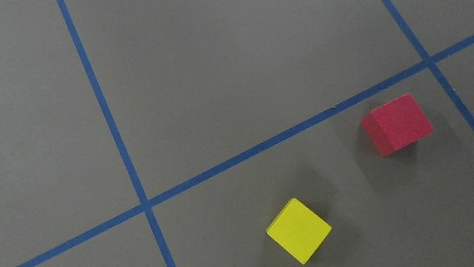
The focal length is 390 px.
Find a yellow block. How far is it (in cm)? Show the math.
Location: (297, 228)
Opposite edges: (278, 214), (317, 246)
Size in pixels = sqrt((317 - 278)**2 + (246 - 214)**2) = 50 px
True size ~ 5.1 cm
Depth = focal length * true size / size in pixels = 390 * 5.1 / 50 = 39.8 cm
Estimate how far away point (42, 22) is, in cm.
57.3
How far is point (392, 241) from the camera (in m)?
0.44
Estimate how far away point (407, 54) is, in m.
0.49
